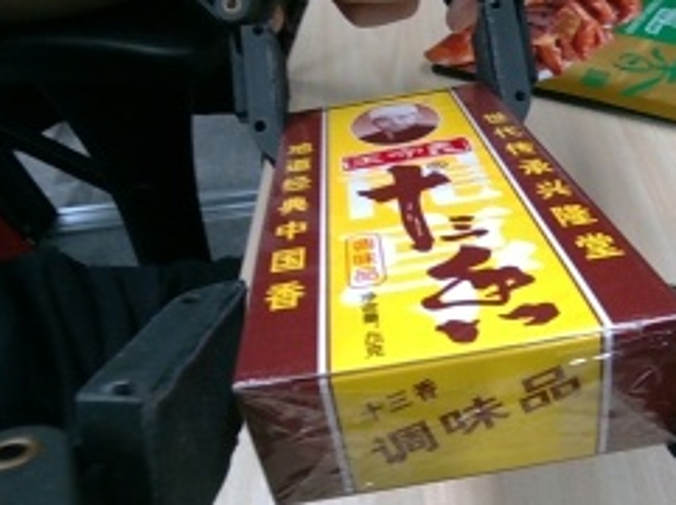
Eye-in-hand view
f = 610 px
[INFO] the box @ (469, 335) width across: 6.2 cm
